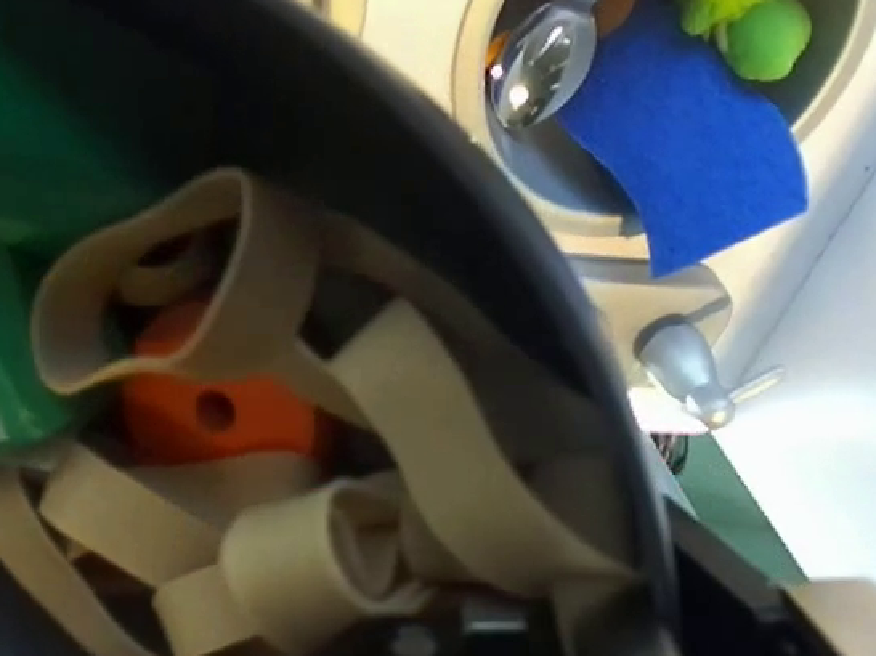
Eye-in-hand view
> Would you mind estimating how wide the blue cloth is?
Somewhere near 6.0 cm.
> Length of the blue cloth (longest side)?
Around 9.2 cm long.
